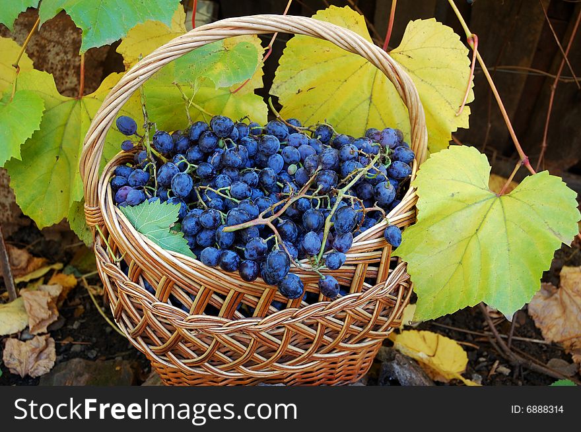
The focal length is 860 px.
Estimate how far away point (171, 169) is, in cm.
76.5
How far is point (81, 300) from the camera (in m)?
1.114
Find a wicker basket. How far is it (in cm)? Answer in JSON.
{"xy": [181, 276], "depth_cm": 71.8}
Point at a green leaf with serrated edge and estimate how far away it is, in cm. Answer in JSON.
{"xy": [367, 87], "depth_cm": 89.5}
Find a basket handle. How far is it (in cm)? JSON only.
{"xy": [222, 33], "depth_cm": 72.9}
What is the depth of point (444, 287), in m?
0.750
